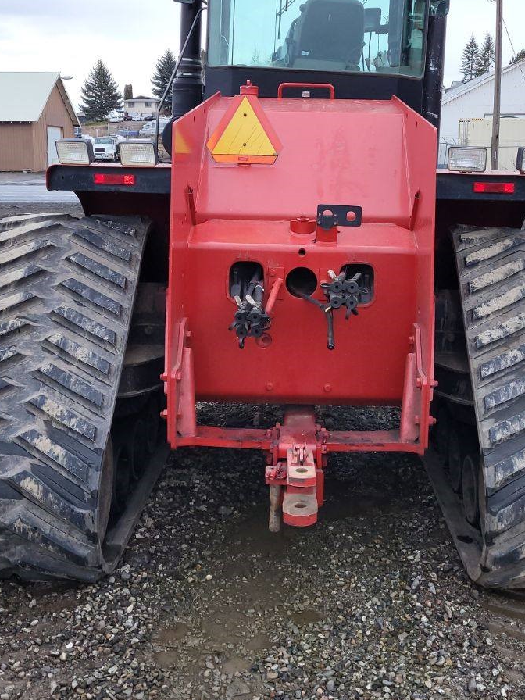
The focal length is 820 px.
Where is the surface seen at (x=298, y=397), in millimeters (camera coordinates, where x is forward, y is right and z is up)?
(3608, 157, -202)

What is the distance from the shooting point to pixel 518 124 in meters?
33.4

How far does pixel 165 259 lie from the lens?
4485mm

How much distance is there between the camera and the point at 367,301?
3.37 m

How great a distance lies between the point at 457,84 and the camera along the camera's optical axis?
53.6 meters

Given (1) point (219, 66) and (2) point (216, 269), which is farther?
(1) point (219, 66)

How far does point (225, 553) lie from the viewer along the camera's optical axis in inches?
151

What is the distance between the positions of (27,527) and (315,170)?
1892 millimetres

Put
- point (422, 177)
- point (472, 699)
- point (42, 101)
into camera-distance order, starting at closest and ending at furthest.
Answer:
point (472, 699) → point (422, 177) → point (42, 101)

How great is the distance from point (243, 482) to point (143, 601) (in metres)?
1.25

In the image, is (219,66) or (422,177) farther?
(219,66)

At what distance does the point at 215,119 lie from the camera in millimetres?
3796

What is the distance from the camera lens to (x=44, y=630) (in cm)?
323

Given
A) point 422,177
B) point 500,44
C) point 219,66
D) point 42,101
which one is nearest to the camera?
point 422,177

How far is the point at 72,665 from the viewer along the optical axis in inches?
120

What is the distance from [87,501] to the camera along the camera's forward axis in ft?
10.8

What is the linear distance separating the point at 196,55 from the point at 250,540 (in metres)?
2.70

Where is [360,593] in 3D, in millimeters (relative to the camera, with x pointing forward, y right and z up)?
(3503, 410, -1003)

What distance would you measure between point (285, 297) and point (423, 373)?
64 cm

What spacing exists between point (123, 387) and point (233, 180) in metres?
1.07

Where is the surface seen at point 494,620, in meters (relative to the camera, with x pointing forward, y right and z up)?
(3.27, 0.90, -1.05)

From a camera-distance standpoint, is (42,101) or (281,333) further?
(42,101)

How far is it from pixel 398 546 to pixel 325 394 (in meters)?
0.84
